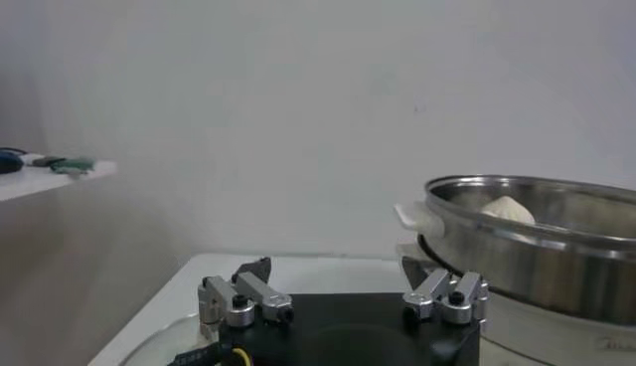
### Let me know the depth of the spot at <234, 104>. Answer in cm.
66.3

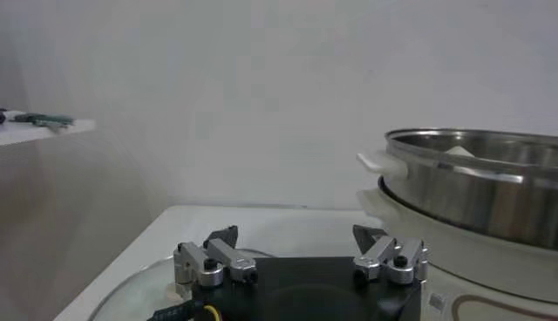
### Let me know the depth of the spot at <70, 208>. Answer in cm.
71.7

